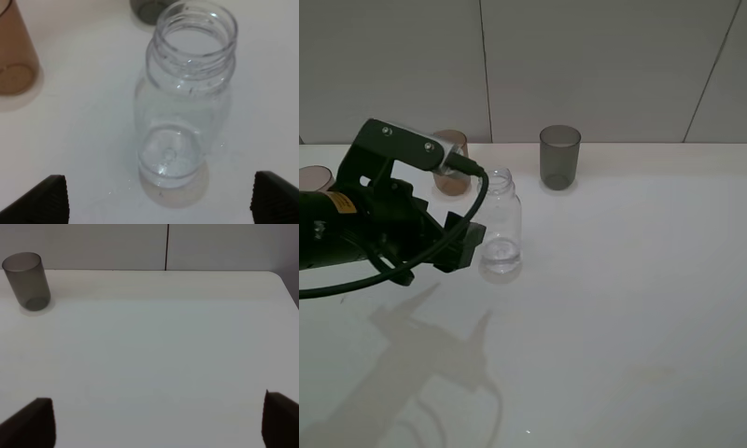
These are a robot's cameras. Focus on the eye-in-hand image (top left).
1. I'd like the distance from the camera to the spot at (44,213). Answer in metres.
I'd estimate 0.084 m.
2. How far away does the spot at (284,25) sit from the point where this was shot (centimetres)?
I'd estimate 31.7 cm.
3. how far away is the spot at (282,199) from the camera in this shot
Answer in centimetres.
Depth: 8.4 cm.
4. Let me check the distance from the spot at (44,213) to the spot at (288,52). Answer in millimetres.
I'd say 322 mm.
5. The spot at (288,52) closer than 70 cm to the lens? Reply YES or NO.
YES
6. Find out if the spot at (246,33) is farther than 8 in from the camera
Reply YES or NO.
YES
